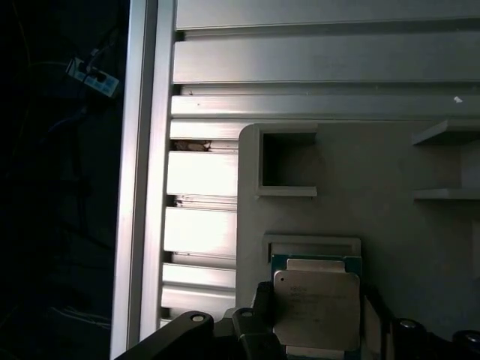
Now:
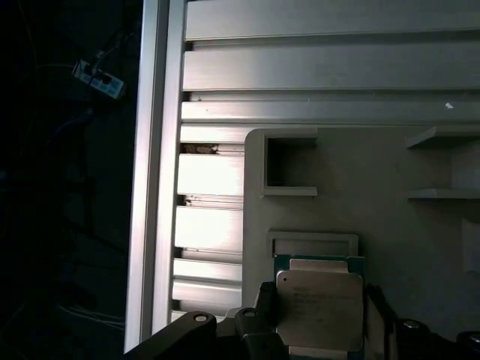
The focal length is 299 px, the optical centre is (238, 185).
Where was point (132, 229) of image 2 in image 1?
[118, 232]
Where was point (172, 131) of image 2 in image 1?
[161, 127]
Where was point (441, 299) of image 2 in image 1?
[450, 308]
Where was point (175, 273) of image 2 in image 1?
[164, 278]
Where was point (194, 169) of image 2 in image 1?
[185, 167]
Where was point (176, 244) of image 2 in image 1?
[166, 248]
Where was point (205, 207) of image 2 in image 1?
[196, 208]
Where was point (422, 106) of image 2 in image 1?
[429, 99]
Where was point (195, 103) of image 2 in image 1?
[186, 98]
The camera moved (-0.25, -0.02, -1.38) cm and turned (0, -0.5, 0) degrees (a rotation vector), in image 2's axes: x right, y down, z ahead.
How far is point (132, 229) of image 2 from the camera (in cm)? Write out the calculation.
In image 1: (118, 232)
Lens distortion: small
With the camera's turn undone = (118, 232) rotated by (0, 0.5, 0) degrees = (121, 232)
Disparity in x = 121 − 132 = -11 px
Pixels from centre = 121 − 238 = -117 px
Depth = (focal length × move right − pixels from centre × move ahead) ÷ disparity = (299 × (-0.25) − (-117) × (-1.38)) ÷ (-11) = (-74.75 − 161.46) ÷ (-11) = -236.21 ÷ (-11) = 21.5 cm
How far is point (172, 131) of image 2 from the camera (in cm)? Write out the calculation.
In image 1: (161, 127)
Lens distortion: small
With the camera's turn undone = (161, 127) rotated by (0, 0.5, 0) degrees = (164, 127)
Disparity in x = 164 − 172 = -8 px, too small to triangulate
Depth by eye ≈ 22.2 cm
